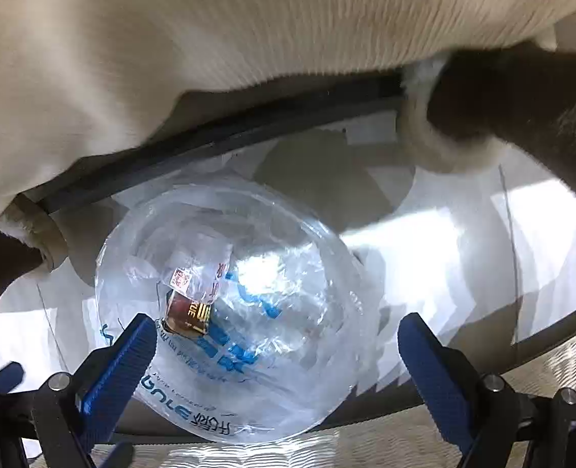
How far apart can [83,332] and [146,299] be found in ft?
0.911

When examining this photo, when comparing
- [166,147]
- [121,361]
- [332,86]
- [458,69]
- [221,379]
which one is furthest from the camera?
[221,379]

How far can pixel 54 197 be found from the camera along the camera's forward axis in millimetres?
305

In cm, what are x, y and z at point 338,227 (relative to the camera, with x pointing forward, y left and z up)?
(36.7, -6.0, 0.8)

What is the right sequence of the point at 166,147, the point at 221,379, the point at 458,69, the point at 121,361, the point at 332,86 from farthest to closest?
the point at 221,379 → the point at 166,147 → the point at 332,86 → the point at 458,69 → the point at 121,361

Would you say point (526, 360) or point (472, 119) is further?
point (526, 360)

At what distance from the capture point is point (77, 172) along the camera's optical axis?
0.288m

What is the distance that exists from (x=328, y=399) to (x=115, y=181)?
0.304 meters

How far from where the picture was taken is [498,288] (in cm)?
34.7

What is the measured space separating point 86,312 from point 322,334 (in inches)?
15.73

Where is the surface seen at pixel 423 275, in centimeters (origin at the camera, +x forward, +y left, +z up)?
(35.9, -16.8, -5.1)

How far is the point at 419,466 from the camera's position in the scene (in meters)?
0.199

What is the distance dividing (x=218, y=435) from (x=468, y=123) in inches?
13.48

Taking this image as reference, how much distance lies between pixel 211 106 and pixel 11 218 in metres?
0.278

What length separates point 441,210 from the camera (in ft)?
1.142

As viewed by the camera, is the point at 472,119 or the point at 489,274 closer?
the point at 472,119

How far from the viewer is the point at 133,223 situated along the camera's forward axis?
0.243 metres

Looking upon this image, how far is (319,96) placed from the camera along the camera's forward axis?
25.6 cm

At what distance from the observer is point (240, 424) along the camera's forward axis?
25.8 cm

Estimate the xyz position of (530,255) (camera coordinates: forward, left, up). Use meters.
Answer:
(0.335, -0.337, -0.030)

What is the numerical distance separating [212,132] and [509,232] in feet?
1.248

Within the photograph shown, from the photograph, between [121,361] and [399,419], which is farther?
[399,419]

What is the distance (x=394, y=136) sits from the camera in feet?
1.137
